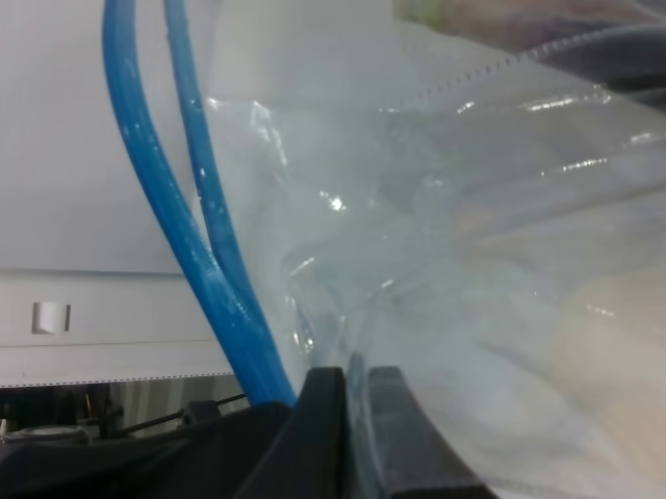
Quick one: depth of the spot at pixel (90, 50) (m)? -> Roughly 0.756 m from the viewpoint.
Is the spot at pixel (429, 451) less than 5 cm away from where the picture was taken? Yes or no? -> No
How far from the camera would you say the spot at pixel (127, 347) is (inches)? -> I'd estimate 60.3 in.
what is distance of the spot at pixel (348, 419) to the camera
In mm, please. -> I'd estimate 101 mm.
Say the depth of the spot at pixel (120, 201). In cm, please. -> 92.5 cm.
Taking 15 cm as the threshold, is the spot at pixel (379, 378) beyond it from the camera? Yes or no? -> No
